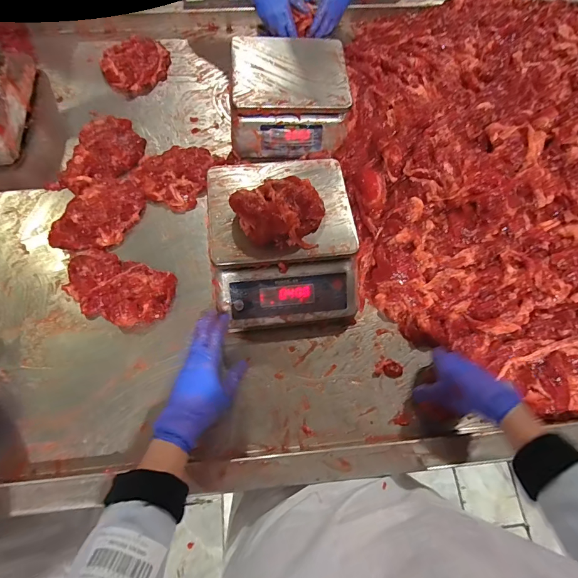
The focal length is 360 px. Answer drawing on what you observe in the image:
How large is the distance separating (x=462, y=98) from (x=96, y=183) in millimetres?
732

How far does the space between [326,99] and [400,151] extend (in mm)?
167

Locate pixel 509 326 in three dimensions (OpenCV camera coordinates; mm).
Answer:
(353, 61, 578)

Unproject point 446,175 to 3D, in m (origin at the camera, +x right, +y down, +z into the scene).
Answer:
(0.274, -0.198, 0.630)

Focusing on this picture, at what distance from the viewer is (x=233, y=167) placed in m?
0.60

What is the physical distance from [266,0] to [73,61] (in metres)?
0.46

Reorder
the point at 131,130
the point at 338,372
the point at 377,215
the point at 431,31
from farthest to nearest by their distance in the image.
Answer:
the point at 431,31, the point at 131,130, the point at 377,215, the point at 338,372

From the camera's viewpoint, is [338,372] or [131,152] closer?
[338,372]

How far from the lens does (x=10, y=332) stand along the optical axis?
0.58 m

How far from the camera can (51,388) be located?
550 millimetres

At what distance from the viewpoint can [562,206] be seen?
603 millimetres

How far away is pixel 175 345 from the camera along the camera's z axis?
23.36 inches

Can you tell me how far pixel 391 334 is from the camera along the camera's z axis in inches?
23.87

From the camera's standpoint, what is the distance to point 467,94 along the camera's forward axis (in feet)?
2.39

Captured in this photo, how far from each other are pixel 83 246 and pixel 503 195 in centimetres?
71.9

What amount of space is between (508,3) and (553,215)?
0.61 m

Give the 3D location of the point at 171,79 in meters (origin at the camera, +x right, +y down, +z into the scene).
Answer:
(-0.267, -0.476, 0.821)

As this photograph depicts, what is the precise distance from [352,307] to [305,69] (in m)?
0.47

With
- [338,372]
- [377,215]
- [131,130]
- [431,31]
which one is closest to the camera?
[338,372]

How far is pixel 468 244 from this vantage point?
1.992ft

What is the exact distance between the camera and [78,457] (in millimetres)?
508

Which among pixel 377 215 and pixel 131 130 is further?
pixel 131 130
